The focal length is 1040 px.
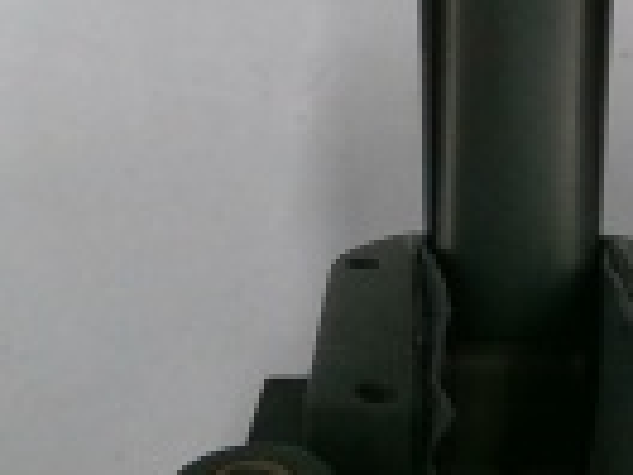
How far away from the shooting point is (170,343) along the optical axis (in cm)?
13.3

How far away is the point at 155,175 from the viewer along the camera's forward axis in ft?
0.454

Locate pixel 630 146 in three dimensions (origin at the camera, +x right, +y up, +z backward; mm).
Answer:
(41, 12, -132)

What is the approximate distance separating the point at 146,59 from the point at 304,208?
0.095ft

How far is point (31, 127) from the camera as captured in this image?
14.2 cm

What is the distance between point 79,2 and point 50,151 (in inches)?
0.80

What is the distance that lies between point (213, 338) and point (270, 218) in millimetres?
17

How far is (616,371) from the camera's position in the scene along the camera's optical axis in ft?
0.291

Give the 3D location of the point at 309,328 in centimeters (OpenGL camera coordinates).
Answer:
(-0.1, -1.2, -13.2)

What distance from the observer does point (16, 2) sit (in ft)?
0.478

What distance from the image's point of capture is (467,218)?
0.302 feet

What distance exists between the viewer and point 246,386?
13.1 cm

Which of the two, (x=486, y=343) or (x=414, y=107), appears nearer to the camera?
(x=486, y=343)

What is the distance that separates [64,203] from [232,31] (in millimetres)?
31

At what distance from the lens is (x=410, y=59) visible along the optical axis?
0.454 feet

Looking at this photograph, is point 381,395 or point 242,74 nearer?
point 381,395

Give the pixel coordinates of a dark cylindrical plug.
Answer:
[520,59]
